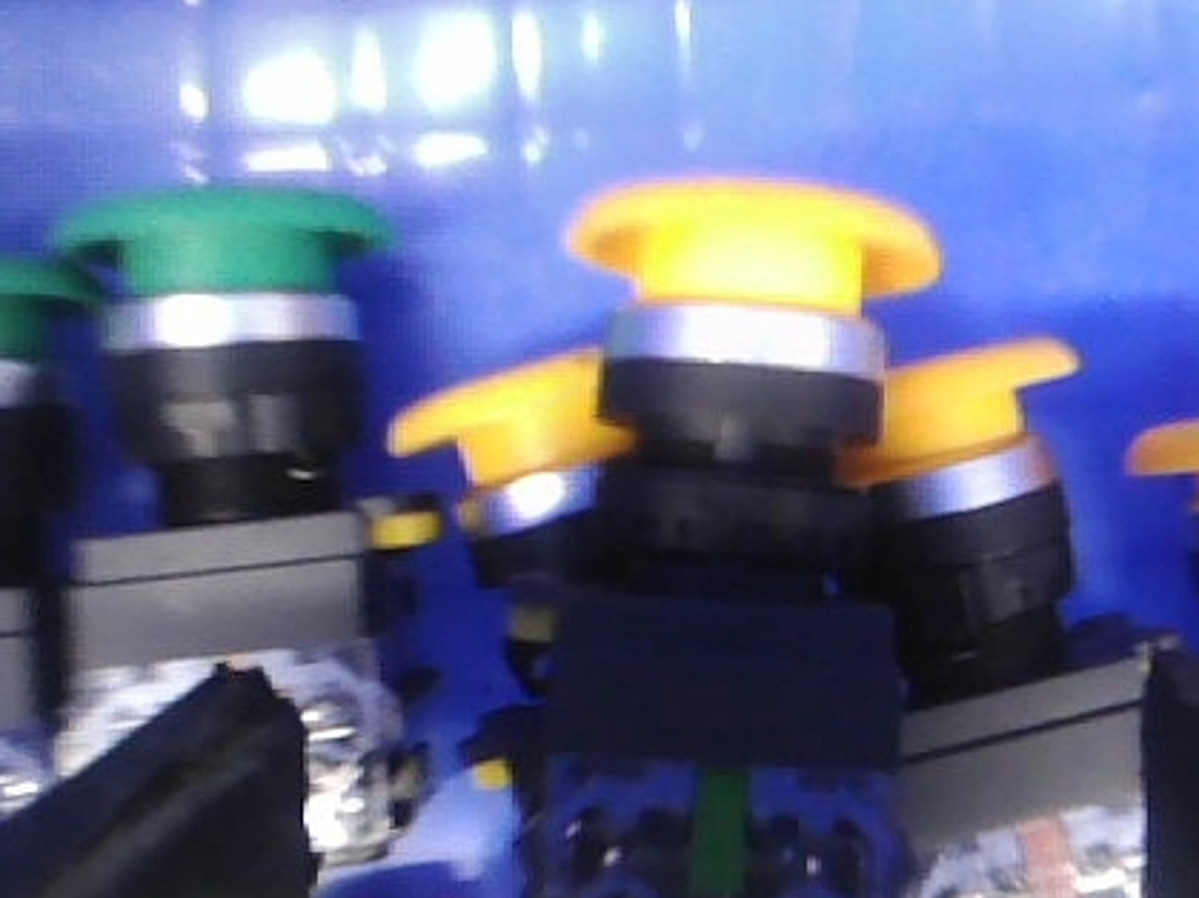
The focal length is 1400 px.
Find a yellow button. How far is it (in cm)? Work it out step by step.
Position in the image: (748, 241)
Edge pixels: (571, 231), (936, 254)
Size in pixels = √((936 - 571)² + (254 - 231)²) = 366 px
True size ≈ 3.7 cm
Depth = focal length × true size / size in pixels = 1400 × 3.7 / 366 = 14.2 cm
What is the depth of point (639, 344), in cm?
13.8
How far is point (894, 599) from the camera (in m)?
0.160
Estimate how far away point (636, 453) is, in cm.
14.1
